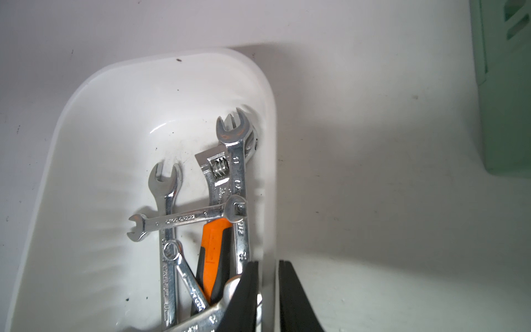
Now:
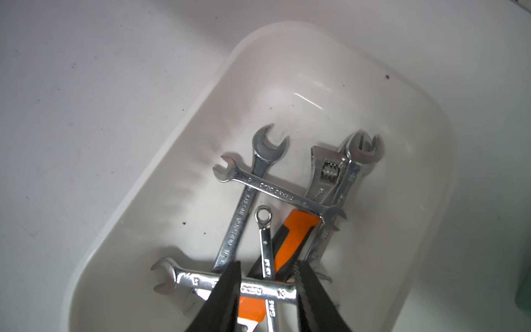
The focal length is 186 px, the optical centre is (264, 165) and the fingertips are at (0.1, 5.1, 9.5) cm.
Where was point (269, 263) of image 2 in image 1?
[197, 294]
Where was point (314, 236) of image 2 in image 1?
[235, 237]
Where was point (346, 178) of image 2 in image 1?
[232, 163]
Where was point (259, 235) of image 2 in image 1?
[179, 271]
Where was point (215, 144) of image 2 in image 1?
[119, 211]
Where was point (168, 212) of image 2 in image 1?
[104, 297]
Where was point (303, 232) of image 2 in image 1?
[218, 241]
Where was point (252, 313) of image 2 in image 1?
out of view
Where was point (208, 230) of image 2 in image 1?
[148, 293]
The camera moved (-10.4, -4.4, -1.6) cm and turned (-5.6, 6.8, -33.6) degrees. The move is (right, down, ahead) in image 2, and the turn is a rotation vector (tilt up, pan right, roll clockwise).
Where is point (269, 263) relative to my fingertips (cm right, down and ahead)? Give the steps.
Same point in image 1: (197, 294)
Lens distortion: small
Without the rotation = (197, 294) rotated by (5.6, -6.8, 33.6) degrees = (118, 213)
Parallax in x = 118 - 269 = -151 px
Pixels from centre = 118 - 264 = -146 px
Depth = (focal length · move right - pixels from centre · move ahead) / parallax = (186 · (-10.4) - (-146) · (-1.6)) / (-151) = (-1934.4 - 233.6) / (-151) = -2168 / (-151) = 14.4 cm
Right of the camera ≈ 0.4 cm
Down from the camera ≈ 7.1 cm
From the fingertips = (right, down, depth) - fingertips = (0.4, 7.1, 14.4) - (0.1, 5.1, 9.5) = (0.3, 2.0, 4.9) cm
Between the fingers? no
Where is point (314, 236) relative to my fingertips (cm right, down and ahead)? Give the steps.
Same point in image 1: (235, 237)
Lens distortion: small
Without the rotation = (235, 237) rotated by (5.6, -6.8, 33.6) degrees = (184, 186)
Parallax in x = 184 - 314 = -130 px
Pixels from centre = 184 - 264 = -80 px
Depth = (focal length · move right - pixels from centre · move ahead) / parallax = (186 · (-10.4) - (-80) · (-1.6)) / (-130) = (-1934.4 - 128) / (-130) = -2062.4 / (-130) = 15.9 cm
Right of the camera ≈ 4.3 cm
Down from the camera ≈ 5.7 cm
From the fingertips = (right, down, depth) - fingertips = (4.3, 5.7, 15.9) - (0.1, 5.1, 9.5) = (4.2, 0.6, 6.4) cm
Between the fingers? no
